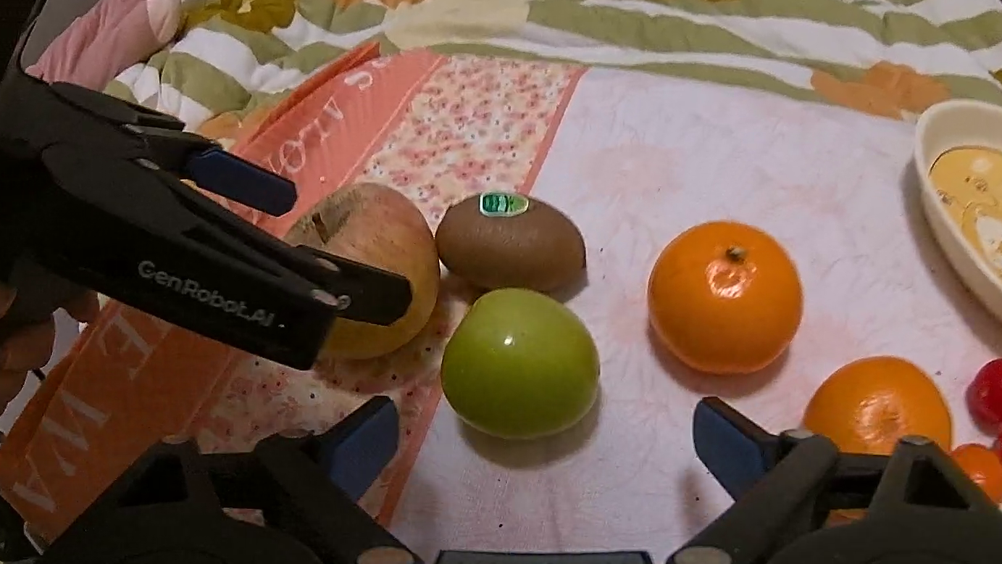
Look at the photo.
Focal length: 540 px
[request] The kiwi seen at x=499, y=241: which way does the orange seen at x=724, y=296 have to move to get there, right or left?
a. right
b. left
[reply] b
[request] Is the green apple on the right-hand or left-hand side of the orange seen at x=724, y=296 in this picture?
a. right
b. left
[reply] b
[request] In this photo, which way must the green apple travel vertically to reach the kiwi: up or down?
a. up
b. down
[reply] a
[request] Would the gripper, opening to 1in, be too small for the green apple?
a. Yes
b. No
[reply] a
